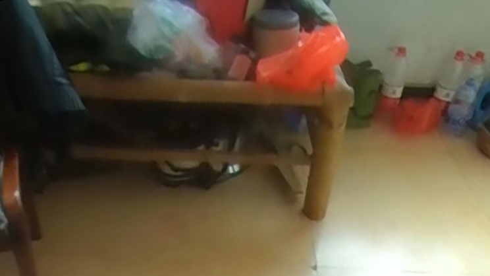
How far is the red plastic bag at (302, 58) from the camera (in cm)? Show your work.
Edge pixels: (256, 72), (348, 48)
Physical size ≈ 24.2 cm
Size in pixels = √((348 - 256)² + (72 - 48)²) = 95 px
Focal length ≈ 480 px
Depth = focal length · physical size / size in pixels = 480 · 24.2 / 95 = 122.3 cm
